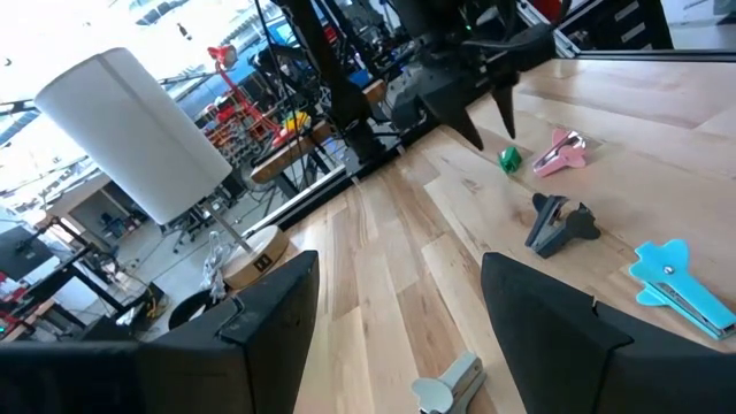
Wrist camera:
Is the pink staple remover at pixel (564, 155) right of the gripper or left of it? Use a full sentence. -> In the photo, the pink staple remover at pixel (564, 155) is found to the right of the gripper.
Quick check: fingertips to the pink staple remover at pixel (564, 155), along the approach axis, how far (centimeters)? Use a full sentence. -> Moving straight along its axis, the tool tip reaches the level of the pink staple remover at pixel (564, 155) after 28.1 centimetres.
